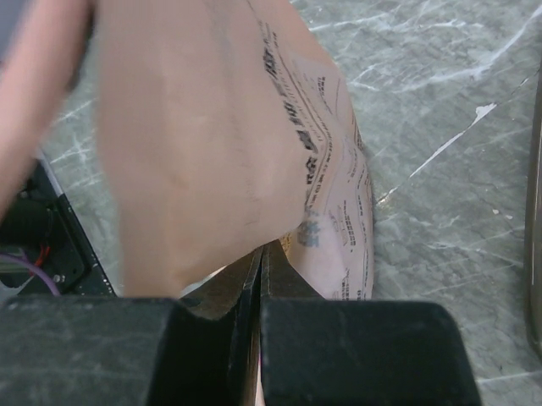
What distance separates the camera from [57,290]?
406mm

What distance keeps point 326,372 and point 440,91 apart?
338 mm

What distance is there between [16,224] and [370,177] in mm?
399

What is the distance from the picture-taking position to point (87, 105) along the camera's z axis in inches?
17.97

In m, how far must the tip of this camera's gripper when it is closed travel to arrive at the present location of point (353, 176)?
0.11

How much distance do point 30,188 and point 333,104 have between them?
44.8cm

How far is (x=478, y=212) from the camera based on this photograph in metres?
0.28

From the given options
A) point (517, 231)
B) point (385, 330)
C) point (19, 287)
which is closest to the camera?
point (385, 330)

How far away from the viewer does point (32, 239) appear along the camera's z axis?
1.324 feet

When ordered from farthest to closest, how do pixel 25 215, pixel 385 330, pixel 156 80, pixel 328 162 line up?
pixel 25 215 > pixel 328 162 > pixel 156 80 > pixel 385 330

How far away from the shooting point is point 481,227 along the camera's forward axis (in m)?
0.28

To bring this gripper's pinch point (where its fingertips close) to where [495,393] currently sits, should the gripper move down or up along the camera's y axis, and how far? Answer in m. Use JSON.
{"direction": "down", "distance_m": 0.132}

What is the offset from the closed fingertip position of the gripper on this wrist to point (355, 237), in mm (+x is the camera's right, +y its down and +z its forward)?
(60, 7, 82)

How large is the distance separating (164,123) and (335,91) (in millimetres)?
181

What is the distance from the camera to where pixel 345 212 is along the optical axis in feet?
0.71

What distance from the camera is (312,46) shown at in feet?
0.69

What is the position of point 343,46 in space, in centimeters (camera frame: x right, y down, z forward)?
(7.0, -16.3, 34.8)

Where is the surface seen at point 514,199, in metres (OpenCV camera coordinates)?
(0.199, -0.002, 0.276)

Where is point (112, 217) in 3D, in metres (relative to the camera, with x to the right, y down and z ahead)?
(-0.204, 0.020, 0.410)

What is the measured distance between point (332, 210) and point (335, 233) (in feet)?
0.05

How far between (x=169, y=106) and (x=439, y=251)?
0.27m

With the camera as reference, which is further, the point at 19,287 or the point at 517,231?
the point at 19,287

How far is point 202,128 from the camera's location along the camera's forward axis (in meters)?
0.09

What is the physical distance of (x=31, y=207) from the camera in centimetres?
40.4

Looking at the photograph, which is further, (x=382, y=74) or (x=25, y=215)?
(x=25, y=215)

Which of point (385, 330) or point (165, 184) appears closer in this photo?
point (385, 330)

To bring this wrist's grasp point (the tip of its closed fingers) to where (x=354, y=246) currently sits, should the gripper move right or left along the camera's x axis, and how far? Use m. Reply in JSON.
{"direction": "right", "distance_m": 0.058}
